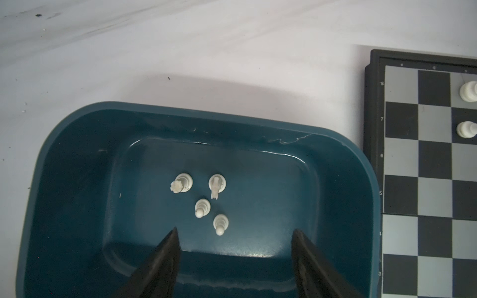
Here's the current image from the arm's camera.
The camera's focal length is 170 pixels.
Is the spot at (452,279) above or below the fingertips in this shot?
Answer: below
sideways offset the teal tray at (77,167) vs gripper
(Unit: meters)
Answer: left 0.13
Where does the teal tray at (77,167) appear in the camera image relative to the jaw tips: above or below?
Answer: above
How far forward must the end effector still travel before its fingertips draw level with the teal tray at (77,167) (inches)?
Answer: 2
